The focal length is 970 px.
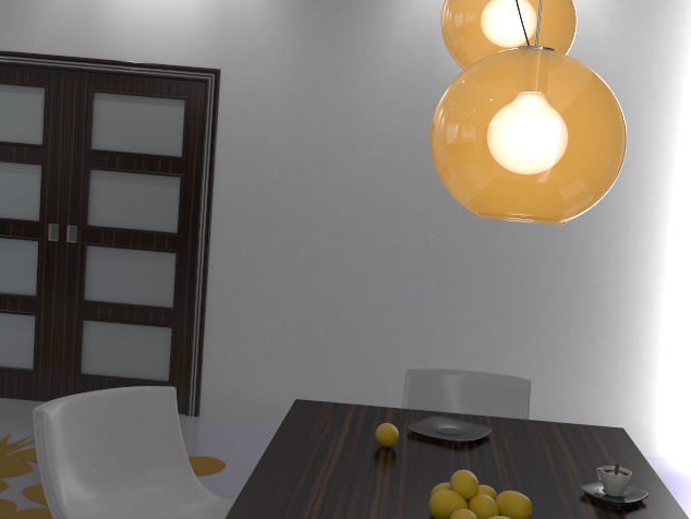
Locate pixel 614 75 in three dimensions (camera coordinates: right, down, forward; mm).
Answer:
(1539, -1053, 5464)

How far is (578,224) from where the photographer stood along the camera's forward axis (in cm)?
556

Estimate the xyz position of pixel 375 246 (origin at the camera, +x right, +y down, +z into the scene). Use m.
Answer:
(0.18, -0.07, 5.68)

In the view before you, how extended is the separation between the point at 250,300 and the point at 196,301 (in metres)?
0.32

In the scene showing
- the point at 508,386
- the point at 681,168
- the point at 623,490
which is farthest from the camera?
the point at 681,168

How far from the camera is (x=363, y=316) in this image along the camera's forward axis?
5731 mm

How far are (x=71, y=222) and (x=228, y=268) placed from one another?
0.97m

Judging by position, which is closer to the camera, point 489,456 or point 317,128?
point 489,456

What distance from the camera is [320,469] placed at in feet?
8.48

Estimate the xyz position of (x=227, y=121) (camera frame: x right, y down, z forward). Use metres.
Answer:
(-0.68, -0.80, 5.69)

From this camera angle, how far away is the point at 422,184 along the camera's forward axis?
221 inches

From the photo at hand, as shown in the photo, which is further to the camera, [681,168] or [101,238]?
[101,238]

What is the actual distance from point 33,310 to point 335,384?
186 cm

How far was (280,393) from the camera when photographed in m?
5.82

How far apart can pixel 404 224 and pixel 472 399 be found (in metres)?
1.96

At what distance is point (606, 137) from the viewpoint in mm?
1618

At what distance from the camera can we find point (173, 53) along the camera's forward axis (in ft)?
18.7

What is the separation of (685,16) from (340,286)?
8.24ft

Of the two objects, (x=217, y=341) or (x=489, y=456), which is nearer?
(x=489, y=456)

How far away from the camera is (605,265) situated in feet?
18.3

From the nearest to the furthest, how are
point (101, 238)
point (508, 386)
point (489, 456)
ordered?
point (489, 456), point (508, 386), point (101, 238)

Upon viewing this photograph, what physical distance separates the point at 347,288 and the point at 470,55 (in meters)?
3.35

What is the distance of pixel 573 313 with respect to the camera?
18.4 feet
